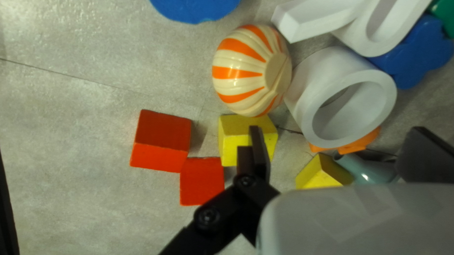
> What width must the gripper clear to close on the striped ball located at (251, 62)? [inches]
1.9 in
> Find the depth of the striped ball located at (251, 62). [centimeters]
13.6 cm
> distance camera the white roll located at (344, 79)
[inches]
6.1 in
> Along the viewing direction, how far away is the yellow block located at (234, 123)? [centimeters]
19.4 cm
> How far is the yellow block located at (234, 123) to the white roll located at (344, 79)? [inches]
3.2 in
